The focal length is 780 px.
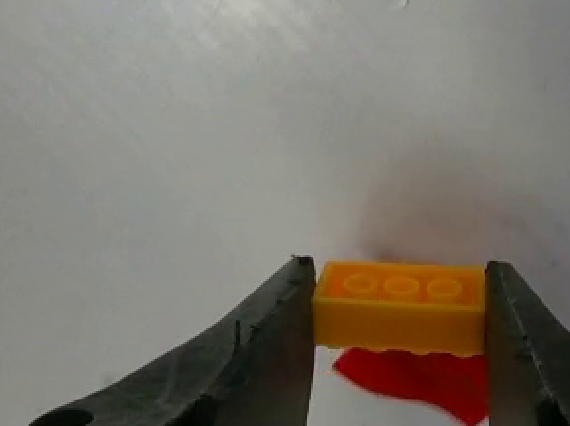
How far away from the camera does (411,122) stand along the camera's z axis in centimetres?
14.8

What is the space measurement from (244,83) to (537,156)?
5.9 cm

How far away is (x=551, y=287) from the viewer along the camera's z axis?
15.5 cm

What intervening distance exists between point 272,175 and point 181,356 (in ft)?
0.22

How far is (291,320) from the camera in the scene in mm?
123

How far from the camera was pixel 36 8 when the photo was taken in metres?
0.16

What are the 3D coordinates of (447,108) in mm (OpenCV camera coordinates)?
(31, -20, 145)

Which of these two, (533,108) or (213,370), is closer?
(213,370)

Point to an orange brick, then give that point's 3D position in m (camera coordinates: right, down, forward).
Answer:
(401, 307), at (0.021, 0.017, 0.135)

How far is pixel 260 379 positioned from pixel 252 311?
1.8cm

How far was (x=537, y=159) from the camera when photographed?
0.14 m

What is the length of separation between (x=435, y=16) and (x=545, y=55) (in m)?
0.02

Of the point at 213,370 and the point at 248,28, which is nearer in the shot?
the point at 213,370

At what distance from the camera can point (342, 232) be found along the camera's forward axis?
0.16 metres

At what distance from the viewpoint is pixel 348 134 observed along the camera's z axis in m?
0.15

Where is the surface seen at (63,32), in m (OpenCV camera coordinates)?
(-0.043, -0.036, 0.161)

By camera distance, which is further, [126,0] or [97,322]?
[97,322]

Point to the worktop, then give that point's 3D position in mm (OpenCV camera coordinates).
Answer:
(177, 10), at (-20, -39, 152)

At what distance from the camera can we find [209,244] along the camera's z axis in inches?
6.82
